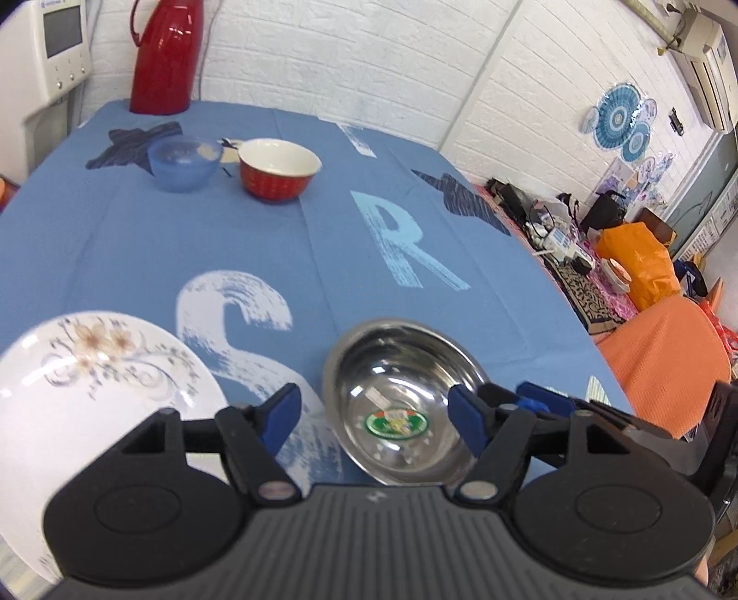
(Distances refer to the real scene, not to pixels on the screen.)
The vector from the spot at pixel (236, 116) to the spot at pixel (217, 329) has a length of 55.4 centimetres.
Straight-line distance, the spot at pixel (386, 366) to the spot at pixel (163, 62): 67.3 centimetres.
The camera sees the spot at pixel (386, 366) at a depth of 29.4 centimetres.
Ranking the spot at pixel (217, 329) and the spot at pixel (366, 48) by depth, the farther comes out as the spot at pixel (366, 48).
